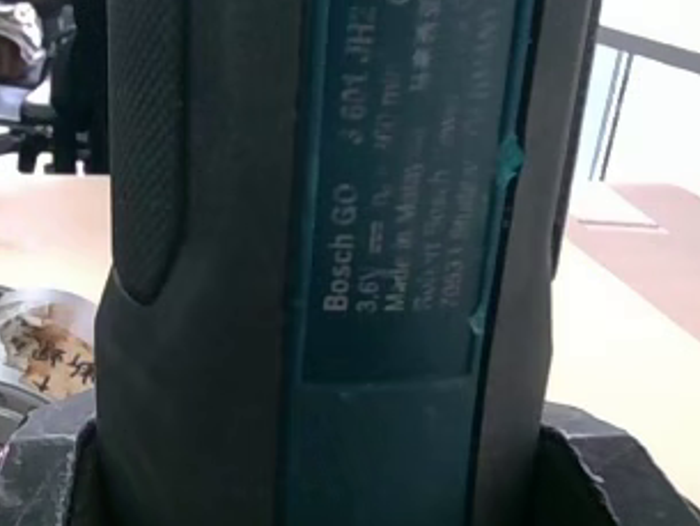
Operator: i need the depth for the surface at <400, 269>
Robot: around 6.1 cm
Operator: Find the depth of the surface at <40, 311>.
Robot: around 24.7 cm
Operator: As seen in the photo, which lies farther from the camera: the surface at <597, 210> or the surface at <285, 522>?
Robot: the surface at <597, 210>
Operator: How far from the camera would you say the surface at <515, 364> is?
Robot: around 6.8 cm
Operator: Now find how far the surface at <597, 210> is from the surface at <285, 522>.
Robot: around 65.0 cm
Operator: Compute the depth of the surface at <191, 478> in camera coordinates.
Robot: around 6.6 cm
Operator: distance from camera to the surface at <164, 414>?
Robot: around 6.6 cm
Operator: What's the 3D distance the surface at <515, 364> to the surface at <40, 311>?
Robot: around 20.5 cm
